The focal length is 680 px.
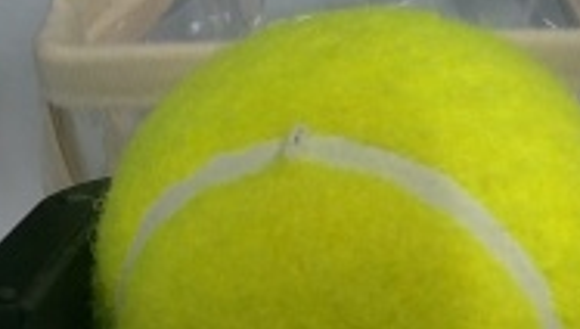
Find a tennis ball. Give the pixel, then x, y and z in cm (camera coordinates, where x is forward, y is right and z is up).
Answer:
(370, 283), at (6.3, 0.8, -1.1)

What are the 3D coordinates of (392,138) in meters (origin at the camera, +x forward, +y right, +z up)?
(0.066, 0.010, 0.002)

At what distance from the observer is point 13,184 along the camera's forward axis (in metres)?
0.334

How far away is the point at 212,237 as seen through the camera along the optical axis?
6.7 cm

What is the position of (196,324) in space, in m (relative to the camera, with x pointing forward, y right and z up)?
(0.067, -0.009, -0.016)

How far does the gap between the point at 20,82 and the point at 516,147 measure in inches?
13.23

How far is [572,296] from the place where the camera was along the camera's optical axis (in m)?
0.066

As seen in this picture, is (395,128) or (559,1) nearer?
(395,128)

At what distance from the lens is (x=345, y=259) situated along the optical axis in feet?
0.208

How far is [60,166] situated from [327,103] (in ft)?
0.943

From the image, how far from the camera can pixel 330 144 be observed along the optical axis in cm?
6.7

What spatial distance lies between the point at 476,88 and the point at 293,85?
0.019 meters

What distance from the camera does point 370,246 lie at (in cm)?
6.3

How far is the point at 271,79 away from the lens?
7.3 centimetres

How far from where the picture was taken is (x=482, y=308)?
2.46 inches

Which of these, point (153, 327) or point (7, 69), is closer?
point (153, 327)

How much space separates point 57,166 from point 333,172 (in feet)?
0.957
